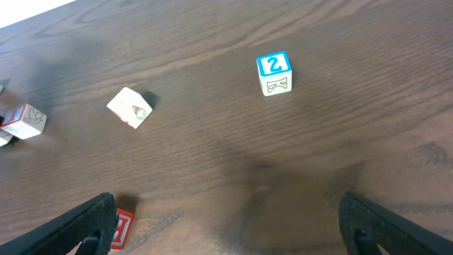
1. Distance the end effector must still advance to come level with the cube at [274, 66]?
15.4 cm
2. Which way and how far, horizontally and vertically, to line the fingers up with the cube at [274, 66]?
right 4.7 cm; up 3.1 cm
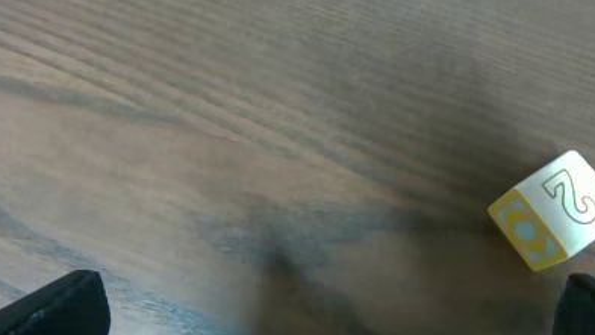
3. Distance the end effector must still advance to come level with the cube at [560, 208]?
7.0 cm
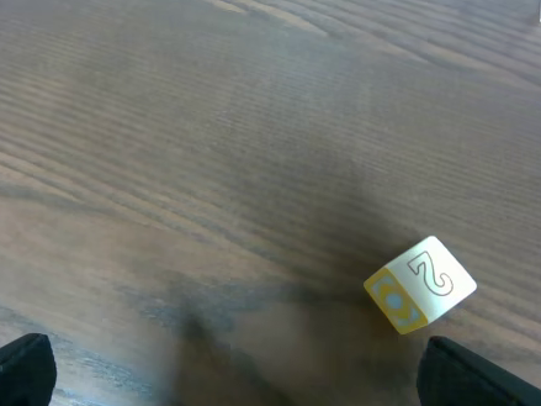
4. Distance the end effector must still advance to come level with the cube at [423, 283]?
7.0 cm
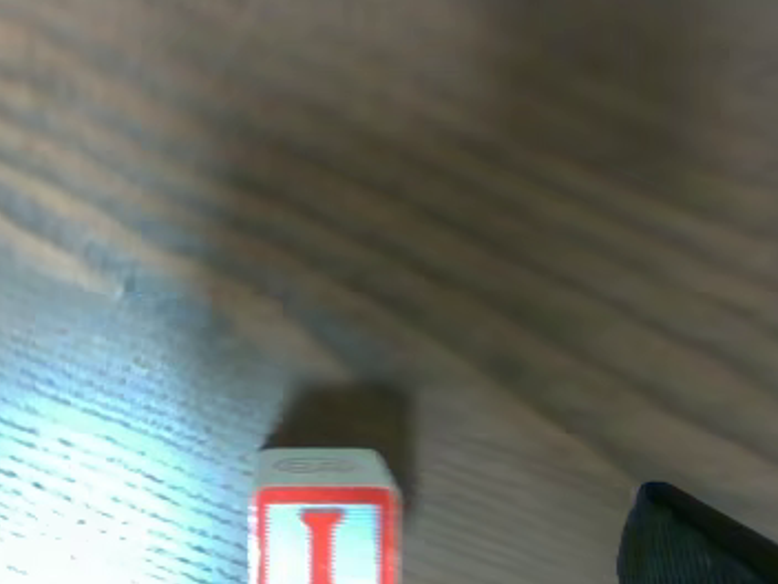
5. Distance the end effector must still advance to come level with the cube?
3.9 cm
